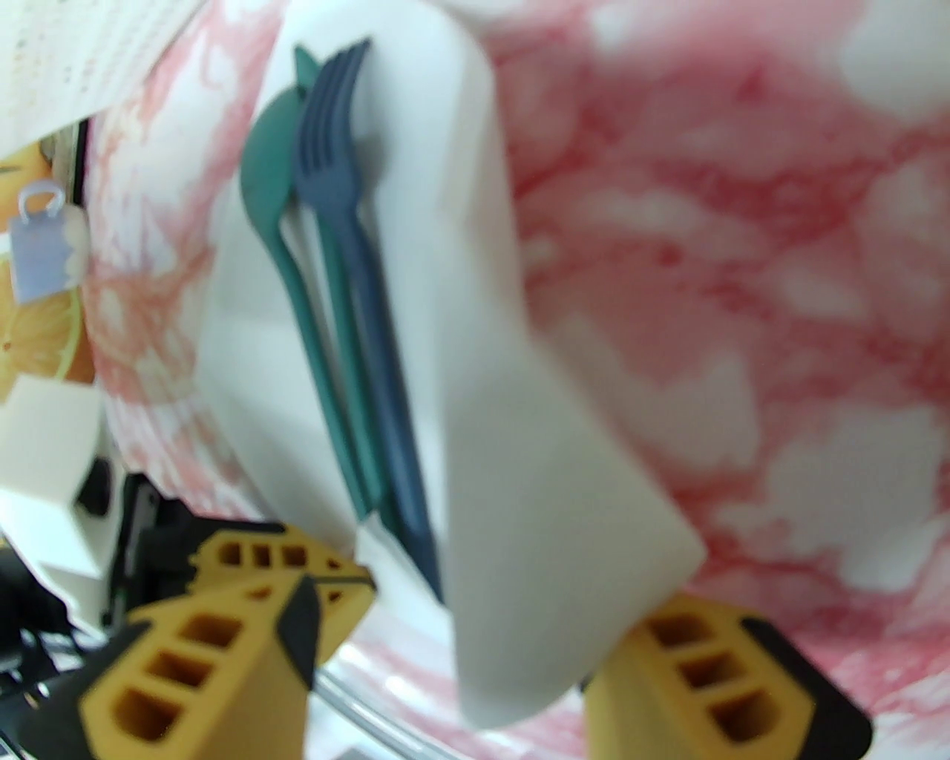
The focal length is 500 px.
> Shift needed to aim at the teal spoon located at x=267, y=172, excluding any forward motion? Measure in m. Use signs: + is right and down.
(-0.052, -0.074)
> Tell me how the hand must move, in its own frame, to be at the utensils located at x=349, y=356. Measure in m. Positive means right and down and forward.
(-0.028, -0.025, +0.060)
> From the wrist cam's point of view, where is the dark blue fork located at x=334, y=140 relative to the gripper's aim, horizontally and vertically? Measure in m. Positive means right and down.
(-0.028, -0.081)
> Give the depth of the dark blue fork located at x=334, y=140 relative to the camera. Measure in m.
0.103
